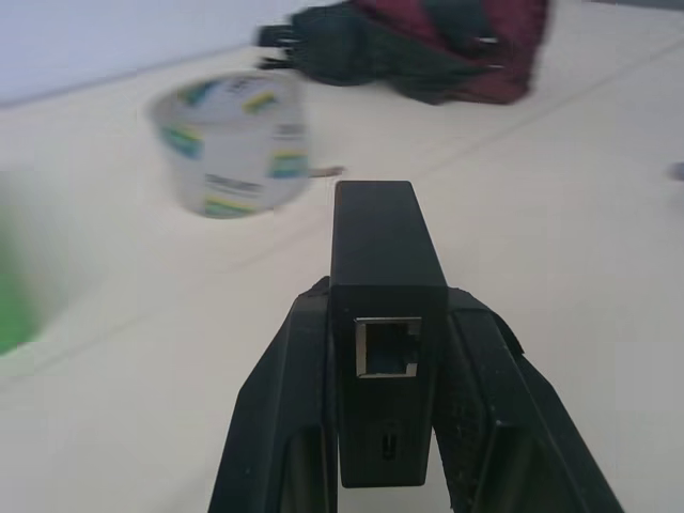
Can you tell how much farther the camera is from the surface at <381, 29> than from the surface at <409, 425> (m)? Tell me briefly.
The surface at <381, 29> sits 0.300 metres further back.
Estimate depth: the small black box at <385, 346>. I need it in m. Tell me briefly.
It's about 0.073 metres away.
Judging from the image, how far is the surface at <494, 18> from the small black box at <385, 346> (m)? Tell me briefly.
Straight line: 0.368 metres.
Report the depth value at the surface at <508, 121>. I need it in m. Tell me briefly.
I'd say 0.336 metres.
